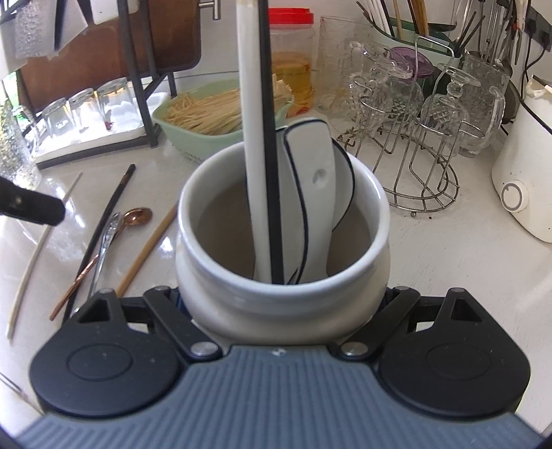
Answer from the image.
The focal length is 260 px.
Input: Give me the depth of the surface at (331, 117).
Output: 0.378 m
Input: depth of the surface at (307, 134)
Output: 0.074 m
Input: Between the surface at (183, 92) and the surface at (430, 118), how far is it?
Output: 0.323 m
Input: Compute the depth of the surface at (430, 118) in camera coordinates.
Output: 0.268 m
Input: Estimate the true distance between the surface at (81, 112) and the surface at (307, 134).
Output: 0.431 m
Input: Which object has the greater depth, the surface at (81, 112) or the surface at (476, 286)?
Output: The surface at (81, 112)
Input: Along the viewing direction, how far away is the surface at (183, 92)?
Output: 0.294 m
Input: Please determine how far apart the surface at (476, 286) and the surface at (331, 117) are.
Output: 0.314 m
